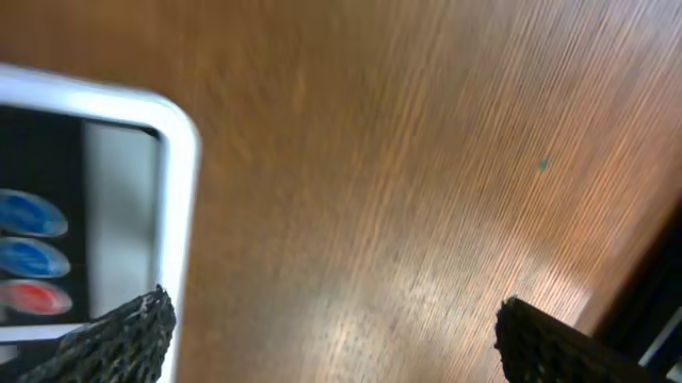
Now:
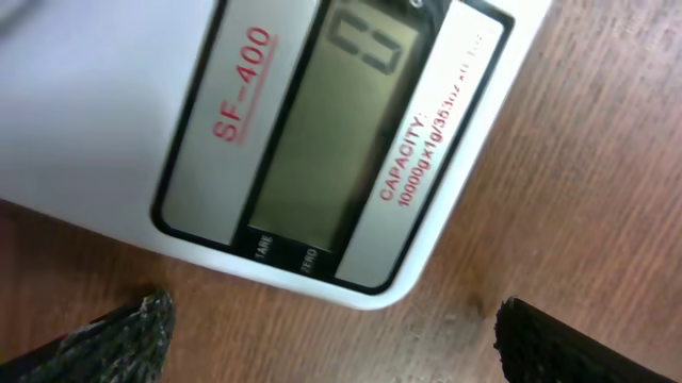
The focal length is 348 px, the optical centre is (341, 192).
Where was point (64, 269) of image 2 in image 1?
out of view
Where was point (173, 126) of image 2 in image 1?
out of view
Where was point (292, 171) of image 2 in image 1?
out of view
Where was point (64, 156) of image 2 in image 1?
out of view
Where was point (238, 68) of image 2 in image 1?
out of view
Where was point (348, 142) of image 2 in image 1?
out of view
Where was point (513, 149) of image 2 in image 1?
[212, 349]
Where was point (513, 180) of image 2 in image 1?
[220, 362]
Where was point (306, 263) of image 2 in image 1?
out of view
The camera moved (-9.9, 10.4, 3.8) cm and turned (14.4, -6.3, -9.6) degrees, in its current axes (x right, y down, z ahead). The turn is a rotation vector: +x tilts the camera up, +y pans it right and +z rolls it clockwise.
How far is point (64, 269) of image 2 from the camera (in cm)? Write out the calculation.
Same point in image 1: out of view, so can't triangulate
Estimated depth: about 9.6 cm
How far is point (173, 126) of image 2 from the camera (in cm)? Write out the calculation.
Same point in image 1: out of view, so can't triangulate
Estimated depth: about 6.7 cm
